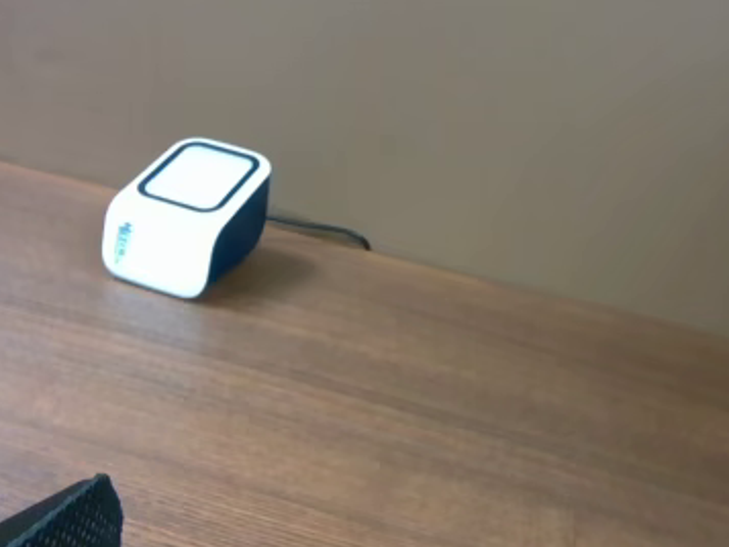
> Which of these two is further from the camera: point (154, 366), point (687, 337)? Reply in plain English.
Point (687, 337), by depth.
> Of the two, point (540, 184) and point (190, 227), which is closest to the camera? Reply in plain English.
Point (190, 227) is nearer.
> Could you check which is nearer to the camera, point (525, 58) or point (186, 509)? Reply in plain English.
Pretty sure it's point (186, 509).
